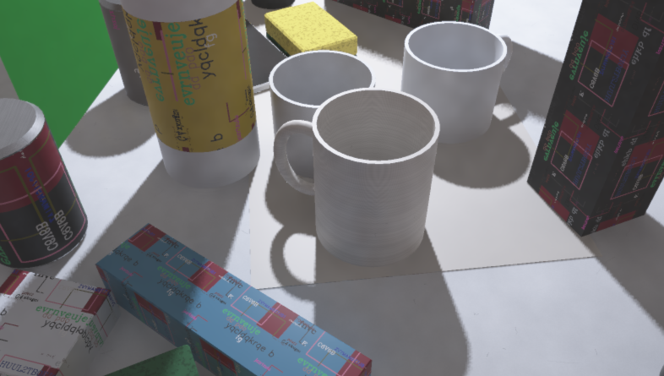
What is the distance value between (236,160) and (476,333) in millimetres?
240

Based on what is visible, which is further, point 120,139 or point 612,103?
point 120,139

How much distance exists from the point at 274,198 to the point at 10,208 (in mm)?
198

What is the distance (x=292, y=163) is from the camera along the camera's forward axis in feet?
1.658

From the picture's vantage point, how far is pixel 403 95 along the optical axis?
42.1 centimetres

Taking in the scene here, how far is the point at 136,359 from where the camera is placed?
378 millimetres

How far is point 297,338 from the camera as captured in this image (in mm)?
343

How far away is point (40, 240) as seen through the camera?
417 mm

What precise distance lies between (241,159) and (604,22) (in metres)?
0.293

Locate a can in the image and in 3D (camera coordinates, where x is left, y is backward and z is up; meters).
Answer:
(19,185), at (0.210, -0.384, 0.002)

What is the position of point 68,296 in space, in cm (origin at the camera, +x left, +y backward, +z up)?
(17.5, -37.9, -7.2)

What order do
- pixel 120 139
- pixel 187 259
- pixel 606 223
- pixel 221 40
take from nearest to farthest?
pixel 187 259 < pixel 221 40 < pixel 606 223 < pixel 120 139

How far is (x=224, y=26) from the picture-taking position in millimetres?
413

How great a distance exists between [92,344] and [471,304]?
10.20 inches

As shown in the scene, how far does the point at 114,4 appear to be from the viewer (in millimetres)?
519

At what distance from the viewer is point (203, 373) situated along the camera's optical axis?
1.214ft

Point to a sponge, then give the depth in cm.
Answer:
(308, 30), 64.5 cm

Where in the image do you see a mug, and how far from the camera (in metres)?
(456, 89), 0.502 metres

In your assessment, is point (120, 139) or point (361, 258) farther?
point (120, 139)

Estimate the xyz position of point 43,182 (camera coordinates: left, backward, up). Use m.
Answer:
(0.201, -0.398, 0.004)
